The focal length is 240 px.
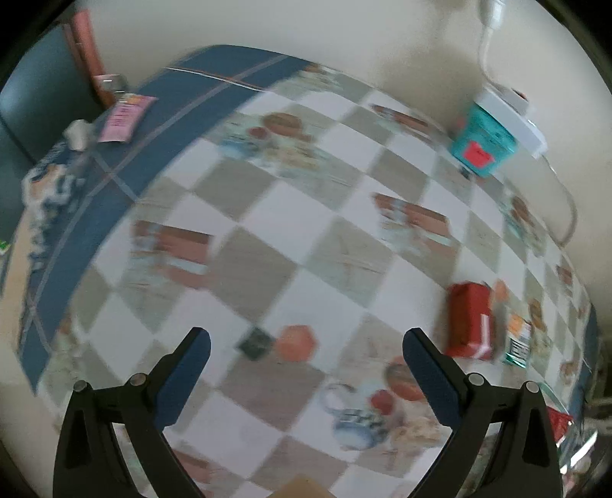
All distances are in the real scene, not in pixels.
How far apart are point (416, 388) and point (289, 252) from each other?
0.550ft

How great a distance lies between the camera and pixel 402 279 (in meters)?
0.201

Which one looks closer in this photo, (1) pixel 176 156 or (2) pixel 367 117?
(1) pixel 176 156

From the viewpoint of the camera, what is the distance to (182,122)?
23.8 cm

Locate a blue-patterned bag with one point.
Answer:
(52, 180)

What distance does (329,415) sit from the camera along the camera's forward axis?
0.159 meters

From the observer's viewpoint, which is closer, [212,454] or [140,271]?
[212,454]

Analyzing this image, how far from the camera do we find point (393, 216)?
0.221 metres

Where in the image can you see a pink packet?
[124,119]

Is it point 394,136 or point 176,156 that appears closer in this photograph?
point 176,156

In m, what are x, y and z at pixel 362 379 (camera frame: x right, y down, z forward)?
(0.047, 0.095, 0.171)

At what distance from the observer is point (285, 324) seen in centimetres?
17.9

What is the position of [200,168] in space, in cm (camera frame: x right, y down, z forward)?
(-11.0, -10.0, 21.7)

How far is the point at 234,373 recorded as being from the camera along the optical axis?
163 millimetres

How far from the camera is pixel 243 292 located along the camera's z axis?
18.4cm

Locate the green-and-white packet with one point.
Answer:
(518,343)

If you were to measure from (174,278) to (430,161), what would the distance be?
322 mm

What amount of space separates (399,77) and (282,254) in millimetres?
346

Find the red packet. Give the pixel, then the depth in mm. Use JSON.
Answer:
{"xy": [469, 320], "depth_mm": 167}

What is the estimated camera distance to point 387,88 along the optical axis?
0.972ft

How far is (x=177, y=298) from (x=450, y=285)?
0.840 ft
